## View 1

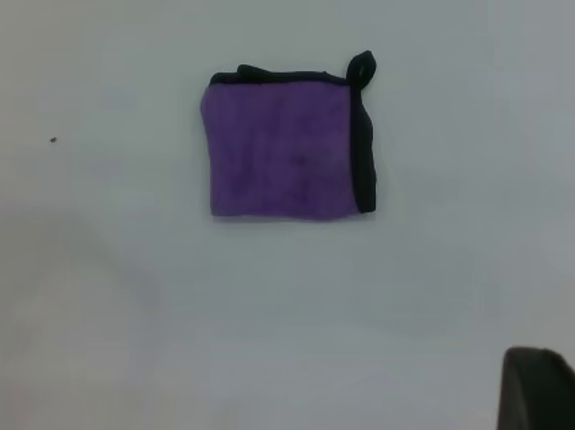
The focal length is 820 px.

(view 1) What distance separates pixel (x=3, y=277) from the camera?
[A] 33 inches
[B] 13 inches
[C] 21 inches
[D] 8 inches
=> [C]
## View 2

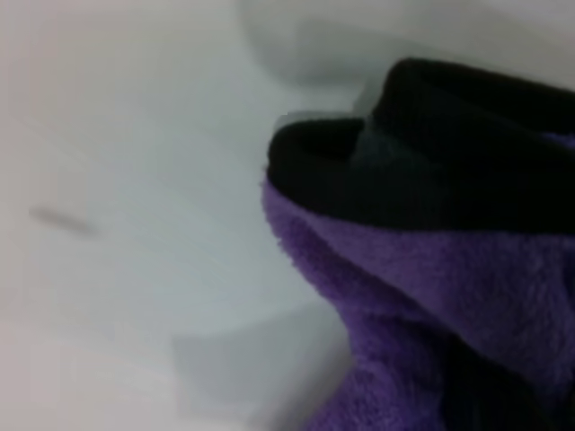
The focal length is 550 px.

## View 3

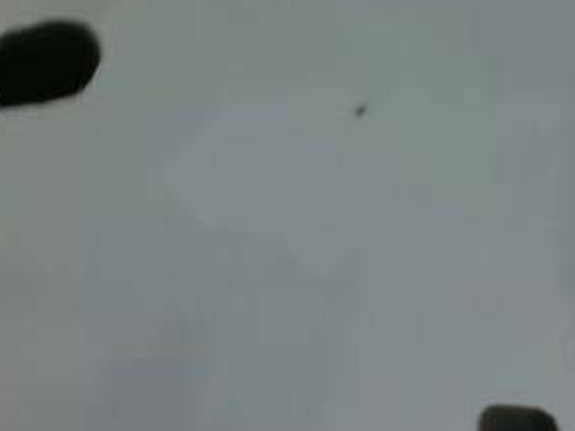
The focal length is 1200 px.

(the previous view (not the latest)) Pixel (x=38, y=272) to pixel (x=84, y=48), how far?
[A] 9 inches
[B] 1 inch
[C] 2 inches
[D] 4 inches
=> [C]
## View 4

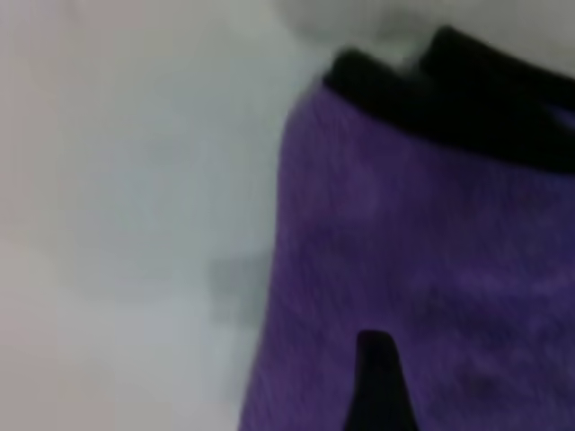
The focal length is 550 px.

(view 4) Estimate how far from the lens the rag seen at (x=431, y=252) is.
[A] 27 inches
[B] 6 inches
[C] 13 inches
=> [B]
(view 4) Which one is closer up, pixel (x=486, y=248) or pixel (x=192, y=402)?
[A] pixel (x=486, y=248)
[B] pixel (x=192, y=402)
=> [A]
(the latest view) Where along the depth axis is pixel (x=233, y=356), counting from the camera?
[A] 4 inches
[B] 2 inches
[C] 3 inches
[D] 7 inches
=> [D]
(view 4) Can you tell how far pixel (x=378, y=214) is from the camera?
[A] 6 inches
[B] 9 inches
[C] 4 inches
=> [A]
